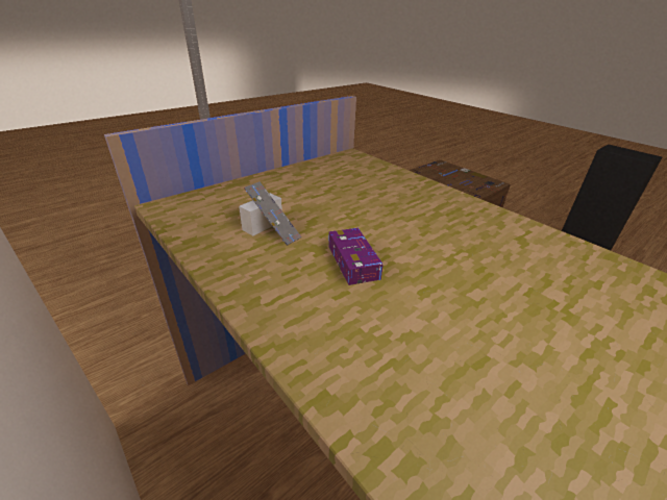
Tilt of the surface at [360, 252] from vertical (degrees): 90
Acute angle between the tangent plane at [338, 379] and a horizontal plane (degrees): 0
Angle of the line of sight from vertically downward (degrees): 56
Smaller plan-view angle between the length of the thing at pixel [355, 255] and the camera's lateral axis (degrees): 73
